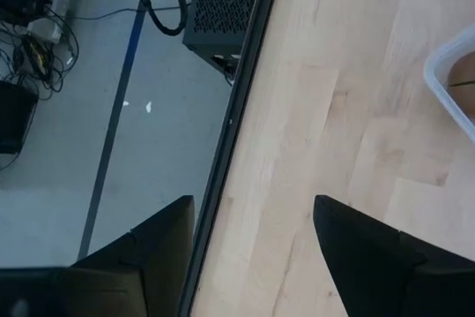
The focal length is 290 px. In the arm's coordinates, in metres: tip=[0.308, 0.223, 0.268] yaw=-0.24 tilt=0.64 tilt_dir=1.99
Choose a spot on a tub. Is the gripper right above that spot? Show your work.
Tub: at (454, 98)
Going straight down, the gripper lands at: (330, 203)
Offset right in the image ≈ 0.127 m
Offset up in the image ≈ 0.104 m
Image right, in the arm's axes = (cos(yaw), sin(yaw)) = (cos(-0.24), sin(-0.24)) = (0.971, -0.238)
Image up, in the arm's axes = (-sin(yaw), cos(yaw)) = (0.238, 0.971)
Move = offset right × image right + offset up × image up = 0.127 × (0.971, -0.238) + 0.104 × (0.238, 0.971) = (0.148, 0.071) m
Target = tip + move = (0.308, 0.223) + (0.148, 0.071) = (0.456, 0.294) m
Distance to move = √(0.148² + 0.071²) = 0.164 m
Lined up (within 0.02 m)? 0.164 ≥ 0.02, so no
